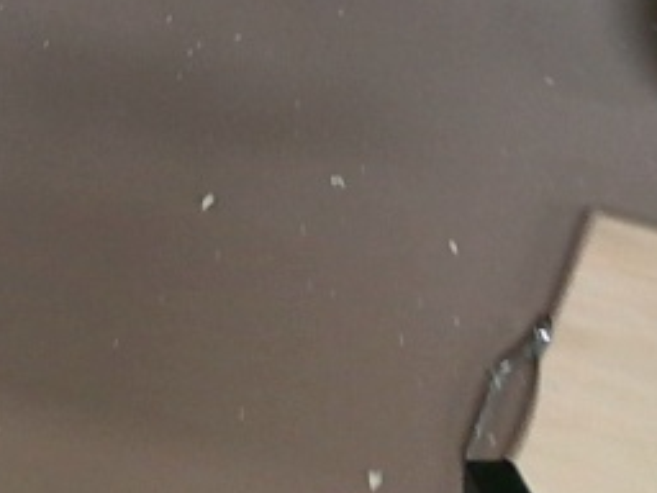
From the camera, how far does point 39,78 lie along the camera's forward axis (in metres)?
0.482

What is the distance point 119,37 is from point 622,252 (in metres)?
0.257

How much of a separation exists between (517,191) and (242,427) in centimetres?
19.3

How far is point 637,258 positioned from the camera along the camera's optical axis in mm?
471

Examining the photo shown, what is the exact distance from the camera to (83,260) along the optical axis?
51.7 centimetres

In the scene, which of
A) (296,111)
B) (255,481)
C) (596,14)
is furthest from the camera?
(255,481)

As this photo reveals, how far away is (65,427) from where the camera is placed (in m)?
0.556

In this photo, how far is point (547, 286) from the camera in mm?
494

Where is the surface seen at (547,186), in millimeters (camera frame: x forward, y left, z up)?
(476, -102, 29)

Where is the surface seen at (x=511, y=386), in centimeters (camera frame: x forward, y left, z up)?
(51.2, -8.9, -6.7)

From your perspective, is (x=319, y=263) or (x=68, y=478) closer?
(x=319, y=263)

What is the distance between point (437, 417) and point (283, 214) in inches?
5.17

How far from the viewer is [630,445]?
50.7cm

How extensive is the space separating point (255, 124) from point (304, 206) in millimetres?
48

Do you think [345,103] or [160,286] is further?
[160,286]

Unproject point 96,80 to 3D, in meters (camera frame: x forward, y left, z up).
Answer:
(0.479, 0.115, 0.082)

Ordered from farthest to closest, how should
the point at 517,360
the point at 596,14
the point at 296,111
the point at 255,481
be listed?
the point at 255,481
the point at 517,360
the point at 296,111
the point at 596,14

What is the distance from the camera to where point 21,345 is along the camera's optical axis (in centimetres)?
54.0

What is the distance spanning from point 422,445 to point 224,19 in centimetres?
24.1

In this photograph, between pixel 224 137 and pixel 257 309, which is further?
pixel 257 309

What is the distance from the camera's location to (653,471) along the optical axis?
0.511 m

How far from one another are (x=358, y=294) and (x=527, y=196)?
0.096 meters

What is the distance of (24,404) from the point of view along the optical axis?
55.4cm
